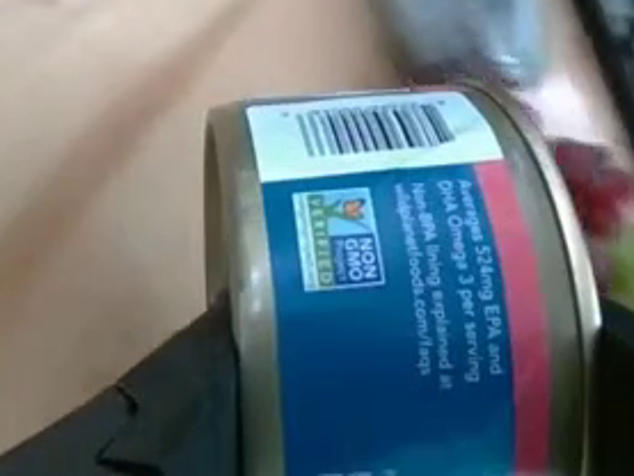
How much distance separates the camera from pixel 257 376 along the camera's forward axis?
87 millimetres

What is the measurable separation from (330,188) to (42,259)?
74mm

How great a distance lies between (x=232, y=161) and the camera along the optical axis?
0.330 feet

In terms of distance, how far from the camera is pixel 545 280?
0.304 ft

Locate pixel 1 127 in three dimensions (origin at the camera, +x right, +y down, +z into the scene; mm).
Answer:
(-60, -21, 142)

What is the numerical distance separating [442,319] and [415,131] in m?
0.028

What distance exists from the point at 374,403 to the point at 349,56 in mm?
180

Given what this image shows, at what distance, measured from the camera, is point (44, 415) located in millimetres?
140

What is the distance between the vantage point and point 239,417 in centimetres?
8.5

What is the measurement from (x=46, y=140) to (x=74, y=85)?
1.5cm

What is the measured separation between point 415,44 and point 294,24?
5.1 cm

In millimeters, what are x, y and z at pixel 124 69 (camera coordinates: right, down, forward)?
(-44, -39, 169)

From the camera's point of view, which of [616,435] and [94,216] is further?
[94,216]

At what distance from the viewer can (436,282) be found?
0.300 feet

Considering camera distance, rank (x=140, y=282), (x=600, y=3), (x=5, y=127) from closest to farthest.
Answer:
(x=5, y=127) < (x=140, y=282) < (x=600, y=3)

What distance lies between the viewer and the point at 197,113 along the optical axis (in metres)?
0.185

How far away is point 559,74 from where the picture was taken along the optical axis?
448 millimetres

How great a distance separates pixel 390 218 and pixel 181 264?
90mm

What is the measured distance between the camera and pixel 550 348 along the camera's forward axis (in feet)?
0.299

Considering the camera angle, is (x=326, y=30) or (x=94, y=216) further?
(x=326, y=30)

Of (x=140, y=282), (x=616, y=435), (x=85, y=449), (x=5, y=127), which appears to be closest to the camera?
(x=85, y=449)

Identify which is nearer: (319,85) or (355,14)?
(319,85)

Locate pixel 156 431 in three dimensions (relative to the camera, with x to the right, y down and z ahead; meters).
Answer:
(-0.014, 0.017, 0.066)
